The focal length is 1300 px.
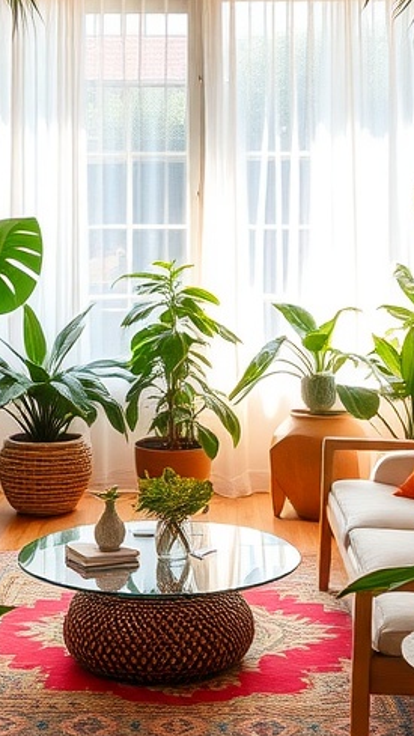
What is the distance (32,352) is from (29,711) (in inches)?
97.7

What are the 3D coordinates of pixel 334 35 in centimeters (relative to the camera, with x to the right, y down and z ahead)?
(60, -157, 601)

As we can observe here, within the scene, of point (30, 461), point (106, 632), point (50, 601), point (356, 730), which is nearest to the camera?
point (356, 730)

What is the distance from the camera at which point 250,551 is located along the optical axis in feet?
13.3

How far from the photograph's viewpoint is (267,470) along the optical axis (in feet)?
20.7

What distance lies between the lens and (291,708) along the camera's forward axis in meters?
3.66

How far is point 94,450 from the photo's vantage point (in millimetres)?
6314

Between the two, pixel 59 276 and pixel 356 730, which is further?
pixel 59 276

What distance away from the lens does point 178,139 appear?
6173mm

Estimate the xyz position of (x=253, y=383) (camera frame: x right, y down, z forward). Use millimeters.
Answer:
(204, 64, 5713)

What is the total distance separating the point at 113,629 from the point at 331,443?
3.67 ft

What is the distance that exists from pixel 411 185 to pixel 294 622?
8.19ft

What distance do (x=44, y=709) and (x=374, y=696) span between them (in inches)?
37.0

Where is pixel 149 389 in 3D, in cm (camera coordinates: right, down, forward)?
(-28, 10, 631)

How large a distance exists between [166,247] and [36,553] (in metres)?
2.50

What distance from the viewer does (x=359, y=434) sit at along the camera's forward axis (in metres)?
5.92

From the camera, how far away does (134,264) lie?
623 centimetres

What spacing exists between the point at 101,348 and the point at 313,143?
1.42 meters

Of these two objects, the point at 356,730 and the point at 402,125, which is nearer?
the point at 356,730

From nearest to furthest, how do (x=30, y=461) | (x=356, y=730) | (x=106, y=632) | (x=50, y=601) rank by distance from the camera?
(x=356, y=730) → (x=106, y=632) → (x=50, y=601) → (x=30, y=461)

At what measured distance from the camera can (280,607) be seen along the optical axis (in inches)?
180

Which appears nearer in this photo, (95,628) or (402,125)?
(95,628)

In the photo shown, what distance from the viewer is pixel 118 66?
20.1 ft
